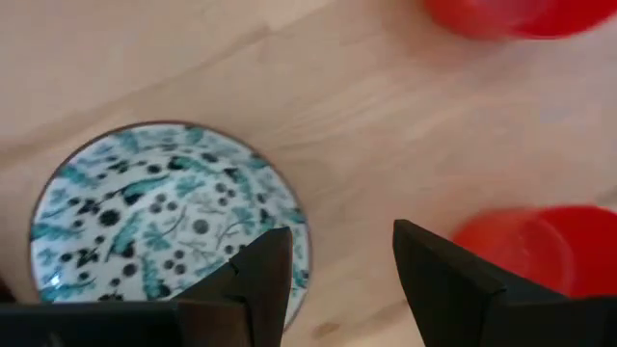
Q1. State whether the patterned bowl at [164, 196] appears left or right of the gripper.
A1. Hmm, left.

Q2. How much reach is still needed along the approach axis to get level with the patterned bowl at [164, 196]? Roughly is fine.
A2. Roughly 75 millimetres ahead of the tips.

